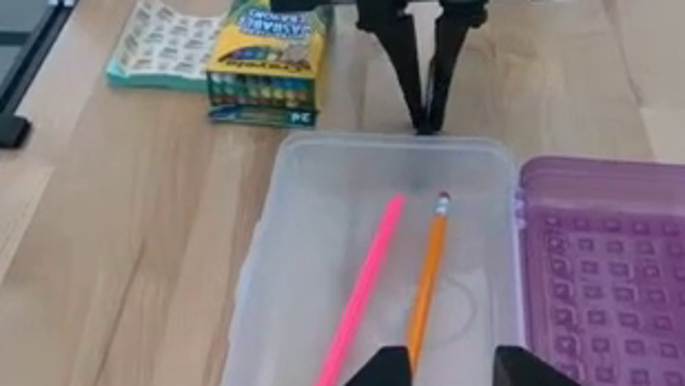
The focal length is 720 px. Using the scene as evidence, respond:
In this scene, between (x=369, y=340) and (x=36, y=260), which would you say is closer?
(x=369, y=340)

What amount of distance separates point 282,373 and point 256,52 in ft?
0.757

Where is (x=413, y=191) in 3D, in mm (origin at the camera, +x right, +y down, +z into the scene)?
(42, 0, 422)

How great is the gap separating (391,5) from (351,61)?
9.4 centimetres

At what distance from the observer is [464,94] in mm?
497

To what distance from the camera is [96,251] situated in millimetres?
402

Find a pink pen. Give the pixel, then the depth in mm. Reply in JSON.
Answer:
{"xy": [360, 300], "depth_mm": 370}

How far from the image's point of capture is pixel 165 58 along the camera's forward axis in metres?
0.510

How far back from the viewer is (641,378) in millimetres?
336

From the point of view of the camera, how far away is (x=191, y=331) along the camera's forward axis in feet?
1.195

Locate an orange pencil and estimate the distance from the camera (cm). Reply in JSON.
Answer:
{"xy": [426, 280], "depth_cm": 37.6}

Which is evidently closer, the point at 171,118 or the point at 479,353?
the point at 479,353

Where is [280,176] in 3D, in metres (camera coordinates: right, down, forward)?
(-0.033, -0.008, 0.400)

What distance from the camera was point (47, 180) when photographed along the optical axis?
44.3cm

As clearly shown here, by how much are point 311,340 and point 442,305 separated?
70 mm

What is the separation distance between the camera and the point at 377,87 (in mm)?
504

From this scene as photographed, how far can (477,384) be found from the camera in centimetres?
33.5

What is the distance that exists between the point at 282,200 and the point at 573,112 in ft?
0.701

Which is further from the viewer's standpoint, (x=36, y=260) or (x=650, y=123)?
(x=650, y=123)
